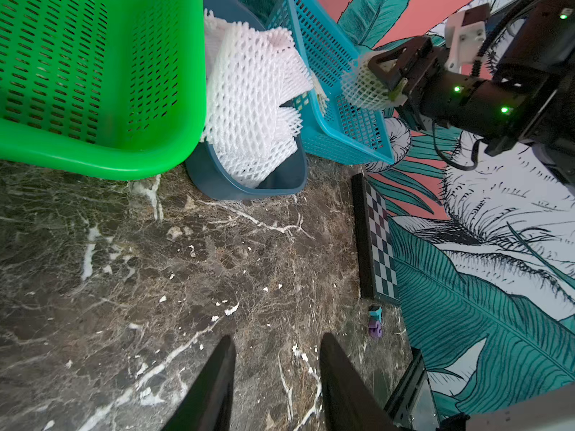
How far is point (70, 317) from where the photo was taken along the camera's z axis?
0.17 m

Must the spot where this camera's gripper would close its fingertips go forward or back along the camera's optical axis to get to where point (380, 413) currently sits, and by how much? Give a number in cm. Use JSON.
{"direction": "back", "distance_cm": 3.5}

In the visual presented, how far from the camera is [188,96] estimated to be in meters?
0.17

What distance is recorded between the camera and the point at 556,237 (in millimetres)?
549

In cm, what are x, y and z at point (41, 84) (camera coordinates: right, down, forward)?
(-19.3, -9.7, 17.8)

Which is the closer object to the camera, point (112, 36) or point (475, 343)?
point (112, 36)

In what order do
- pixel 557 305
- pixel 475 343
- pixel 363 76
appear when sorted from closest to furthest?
pixel 363 76 → pixel 557 305 → pixel 475 343

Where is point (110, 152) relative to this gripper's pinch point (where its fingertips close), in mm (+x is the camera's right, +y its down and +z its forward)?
(-89, -79, 26)

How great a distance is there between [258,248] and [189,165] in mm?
133

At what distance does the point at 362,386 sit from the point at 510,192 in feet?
2.40

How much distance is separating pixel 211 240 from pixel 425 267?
25.54 inches

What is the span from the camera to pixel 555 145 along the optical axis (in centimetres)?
25.0

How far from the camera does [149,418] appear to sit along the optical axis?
0.19 metres

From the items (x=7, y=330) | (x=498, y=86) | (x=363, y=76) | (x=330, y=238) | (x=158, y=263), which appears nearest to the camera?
(x=7, y=330)

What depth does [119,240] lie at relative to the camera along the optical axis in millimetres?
200

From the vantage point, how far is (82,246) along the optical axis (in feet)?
0.59

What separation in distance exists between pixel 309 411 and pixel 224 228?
0.25 meters

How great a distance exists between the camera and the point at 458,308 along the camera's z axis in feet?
2.15

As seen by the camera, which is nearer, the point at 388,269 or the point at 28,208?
the point at 28,208

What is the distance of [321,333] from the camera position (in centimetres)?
38.5

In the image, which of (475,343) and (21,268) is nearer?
(21,268)

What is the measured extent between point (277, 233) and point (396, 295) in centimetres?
39.2

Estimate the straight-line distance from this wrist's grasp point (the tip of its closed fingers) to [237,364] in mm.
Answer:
198

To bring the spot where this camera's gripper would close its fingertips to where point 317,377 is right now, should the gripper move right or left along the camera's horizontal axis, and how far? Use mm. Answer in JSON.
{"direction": "right", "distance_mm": 47}

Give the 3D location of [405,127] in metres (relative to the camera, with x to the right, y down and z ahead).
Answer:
(0.353, -0.250, 0.742)

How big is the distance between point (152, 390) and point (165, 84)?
0.23 meters

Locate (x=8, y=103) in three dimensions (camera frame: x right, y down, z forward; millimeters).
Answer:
(-200, -75, 160)
